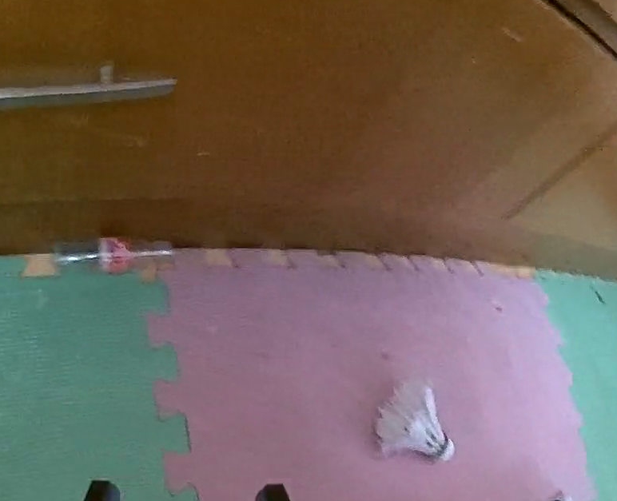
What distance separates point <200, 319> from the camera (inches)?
15.9 inches or so.
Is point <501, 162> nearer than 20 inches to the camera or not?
Yep.
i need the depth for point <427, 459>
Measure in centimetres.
Looks like 44.2 centimetres.
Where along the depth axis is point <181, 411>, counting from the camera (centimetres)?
The camera is 35.5 centimetres from point <181, 411>.
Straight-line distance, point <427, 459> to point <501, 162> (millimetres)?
My estimate is 284 millimetres.
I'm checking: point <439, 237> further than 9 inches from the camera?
Yep.
